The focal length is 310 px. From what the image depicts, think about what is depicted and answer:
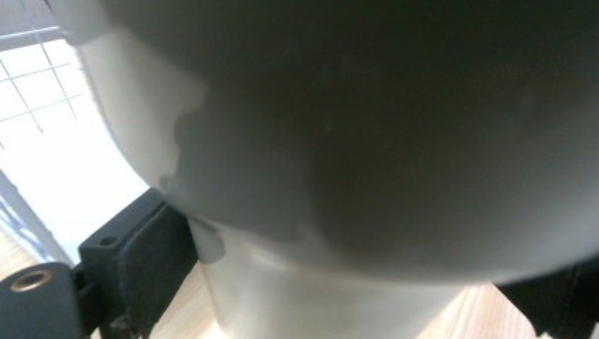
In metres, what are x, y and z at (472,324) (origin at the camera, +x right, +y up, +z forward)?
(0.100, -0.090, 0.176)

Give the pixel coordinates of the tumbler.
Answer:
(368, 141)

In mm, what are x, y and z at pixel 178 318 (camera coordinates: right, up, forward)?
(-65, -80, 163)

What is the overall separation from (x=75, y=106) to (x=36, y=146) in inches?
2.51

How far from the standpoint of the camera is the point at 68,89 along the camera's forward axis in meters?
0.32

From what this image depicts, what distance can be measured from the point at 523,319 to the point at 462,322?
0.04 m

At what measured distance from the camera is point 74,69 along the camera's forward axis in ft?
1.13

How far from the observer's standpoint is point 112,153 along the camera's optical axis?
251mm

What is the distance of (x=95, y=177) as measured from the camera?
0.23 meters

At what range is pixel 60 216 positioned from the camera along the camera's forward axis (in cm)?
20.1

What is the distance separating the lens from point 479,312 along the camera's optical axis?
18.1 centimetres

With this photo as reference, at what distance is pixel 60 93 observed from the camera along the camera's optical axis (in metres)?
0.31

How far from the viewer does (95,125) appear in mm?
276

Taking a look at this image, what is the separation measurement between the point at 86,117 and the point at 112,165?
0.08m
